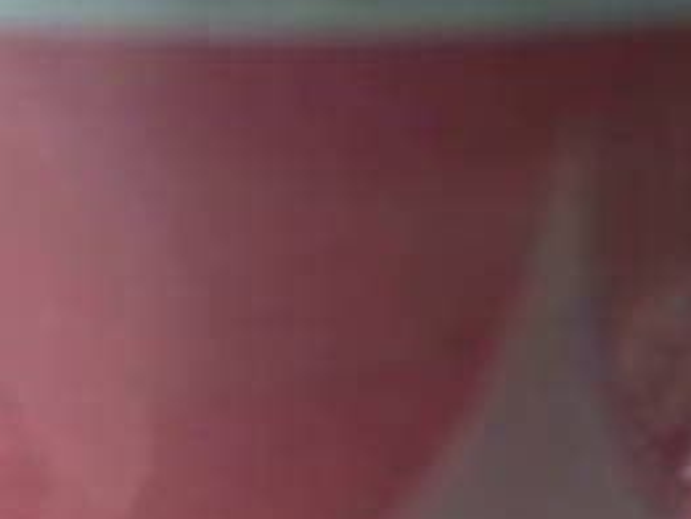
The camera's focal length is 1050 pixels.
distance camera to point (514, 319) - 3.9 inches.
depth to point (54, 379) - 3.5 inches.
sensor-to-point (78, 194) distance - 3.8 inches.
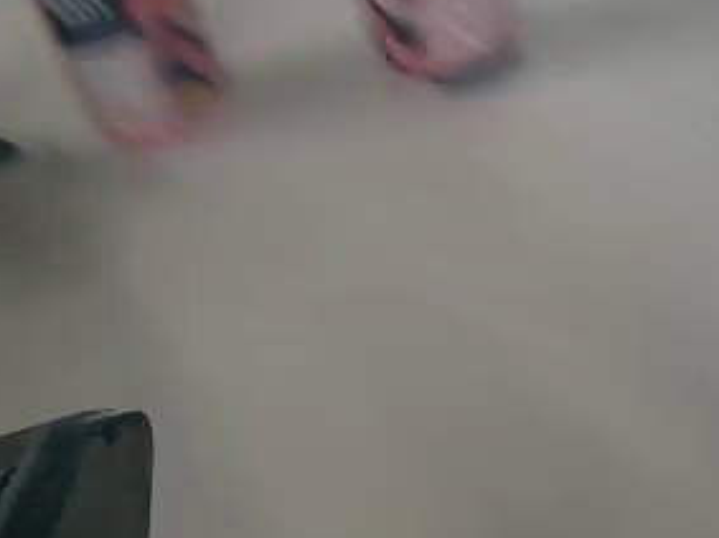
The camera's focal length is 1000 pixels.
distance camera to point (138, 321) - 13.7 inches.
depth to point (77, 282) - 14.9 inches.
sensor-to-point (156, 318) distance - 13.6 inches.
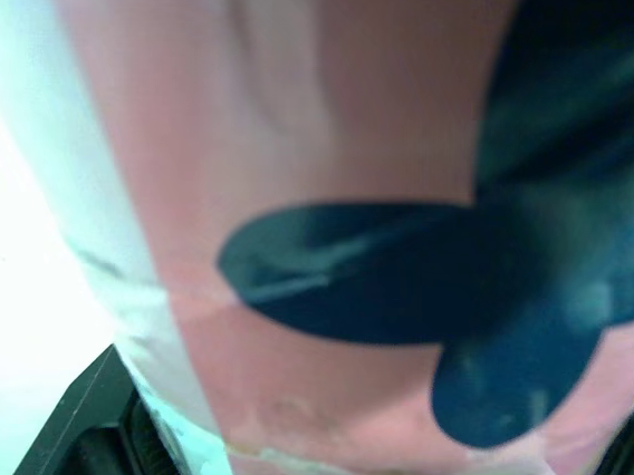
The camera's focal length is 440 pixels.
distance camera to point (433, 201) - 1.7 inches.
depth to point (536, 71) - 1.6 inches.
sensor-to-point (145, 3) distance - 1.5 inches.
